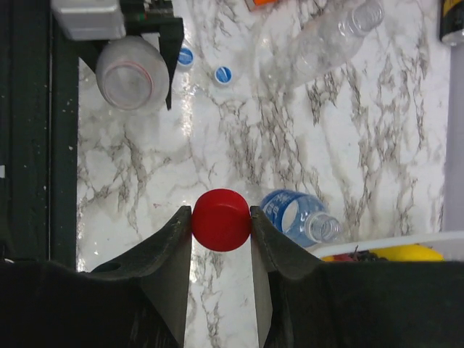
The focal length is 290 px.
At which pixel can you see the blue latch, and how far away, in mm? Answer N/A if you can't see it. N/A
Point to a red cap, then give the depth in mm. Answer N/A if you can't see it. column 221, row 219, 141mm
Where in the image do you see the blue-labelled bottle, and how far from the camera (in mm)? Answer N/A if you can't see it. column 293, row 216, 311mm
